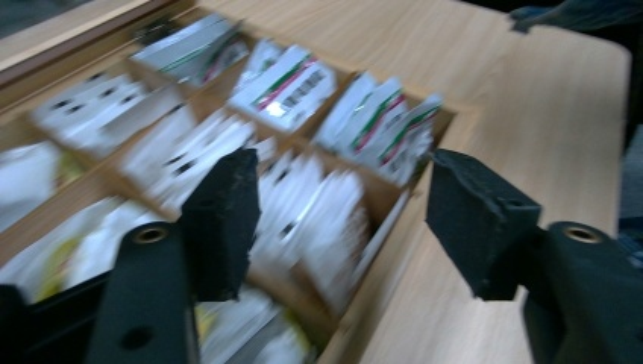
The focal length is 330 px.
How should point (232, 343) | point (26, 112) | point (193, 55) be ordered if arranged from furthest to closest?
1. point (193, 55)
2. point (26, 112)
3. point (232, 343)

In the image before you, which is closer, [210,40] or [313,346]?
[313,346]

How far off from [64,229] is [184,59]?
0.136 m

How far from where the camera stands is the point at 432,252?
0.715 feet

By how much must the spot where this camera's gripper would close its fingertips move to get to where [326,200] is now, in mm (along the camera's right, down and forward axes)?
(-7, 7, 46)

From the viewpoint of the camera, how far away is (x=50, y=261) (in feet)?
0.452

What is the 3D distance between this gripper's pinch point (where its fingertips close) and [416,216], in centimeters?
5.1

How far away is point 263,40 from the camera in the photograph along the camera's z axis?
0.222 m

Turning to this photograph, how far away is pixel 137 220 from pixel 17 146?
0.104 metres

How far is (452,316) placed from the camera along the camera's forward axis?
0.194 meters

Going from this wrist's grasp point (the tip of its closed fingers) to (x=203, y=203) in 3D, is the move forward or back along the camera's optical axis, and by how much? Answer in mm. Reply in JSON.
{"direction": "back", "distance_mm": 33}

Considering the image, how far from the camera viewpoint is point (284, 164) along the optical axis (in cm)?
16.3

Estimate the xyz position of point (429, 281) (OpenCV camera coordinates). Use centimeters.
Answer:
(6.8, 6.2, 20.6)

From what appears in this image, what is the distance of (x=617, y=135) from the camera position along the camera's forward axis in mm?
290

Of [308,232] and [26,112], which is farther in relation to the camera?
[26,112]

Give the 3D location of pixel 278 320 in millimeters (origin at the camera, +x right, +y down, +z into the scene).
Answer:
(-18, 56, 133)

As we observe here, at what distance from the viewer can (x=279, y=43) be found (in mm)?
229

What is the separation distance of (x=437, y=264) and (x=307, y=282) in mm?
110

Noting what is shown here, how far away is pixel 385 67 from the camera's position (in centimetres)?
34.2

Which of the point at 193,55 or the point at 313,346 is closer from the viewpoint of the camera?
the point at 313,346

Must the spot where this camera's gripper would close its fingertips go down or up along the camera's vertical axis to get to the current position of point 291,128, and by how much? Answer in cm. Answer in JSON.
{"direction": "up", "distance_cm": 3.4}

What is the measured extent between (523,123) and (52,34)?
19.59 inches

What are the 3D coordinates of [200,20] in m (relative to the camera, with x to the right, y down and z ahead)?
(-0.089, -0.119, 0.241)

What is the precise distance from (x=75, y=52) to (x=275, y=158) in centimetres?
14.4

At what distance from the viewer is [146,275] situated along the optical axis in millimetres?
61

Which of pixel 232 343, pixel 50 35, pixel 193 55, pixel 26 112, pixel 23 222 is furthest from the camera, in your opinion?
pixel 50 35

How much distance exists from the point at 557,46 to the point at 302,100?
13.76 inches
